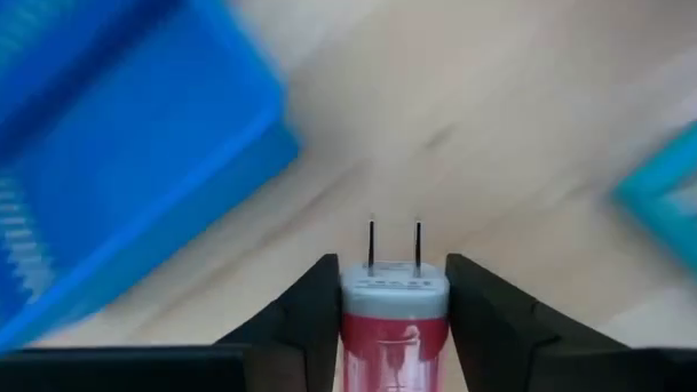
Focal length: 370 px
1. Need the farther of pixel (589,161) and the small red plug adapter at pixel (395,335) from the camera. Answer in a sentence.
For pixel (589,161) versus the small red plug adapter at pixel (395,335), the deeper object is pixel (589,161).
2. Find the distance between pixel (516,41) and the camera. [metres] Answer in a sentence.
The distance from the camera to pixel (516,41) is 0.134 metres.
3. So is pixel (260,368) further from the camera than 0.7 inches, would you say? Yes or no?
Yes.
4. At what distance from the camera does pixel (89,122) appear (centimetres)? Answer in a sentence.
The camera sees pixel (89,122) at a depth of 17.7 centimetres.
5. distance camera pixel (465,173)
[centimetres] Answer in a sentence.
The estimated depth of pixel (465,173) from the camera is 13.4 centimetres.
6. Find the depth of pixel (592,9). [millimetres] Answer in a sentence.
From where the picture was taken, pixel (592,9) is about 129 millimetres away.
